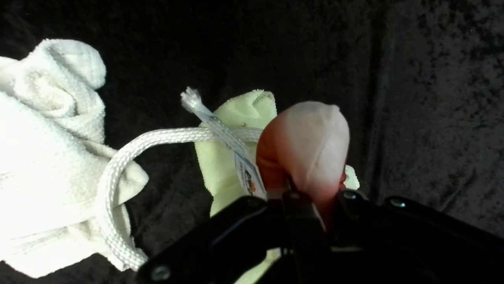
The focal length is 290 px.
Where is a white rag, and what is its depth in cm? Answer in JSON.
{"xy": [47, 169], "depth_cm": 22.8}
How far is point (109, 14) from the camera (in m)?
0.26
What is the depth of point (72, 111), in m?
0.24
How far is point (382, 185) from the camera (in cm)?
30.4
